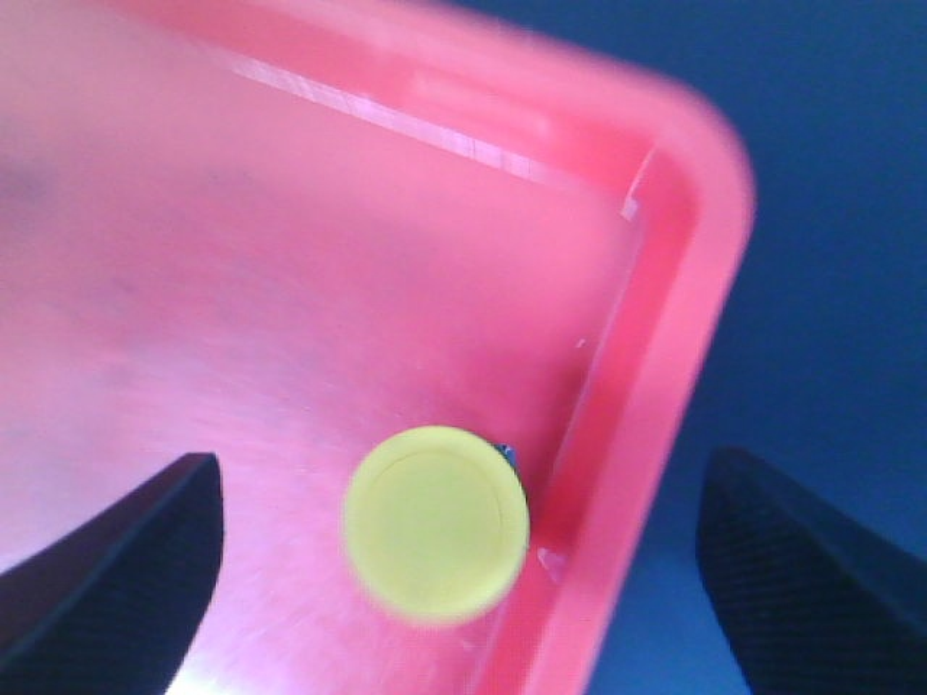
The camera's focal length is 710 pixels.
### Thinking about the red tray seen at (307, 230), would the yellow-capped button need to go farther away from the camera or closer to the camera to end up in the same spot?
farther

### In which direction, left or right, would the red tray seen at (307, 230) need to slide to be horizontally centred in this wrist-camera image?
right

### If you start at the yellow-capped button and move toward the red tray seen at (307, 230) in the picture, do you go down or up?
up

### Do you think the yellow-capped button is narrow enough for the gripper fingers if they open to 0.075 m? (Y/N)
Y

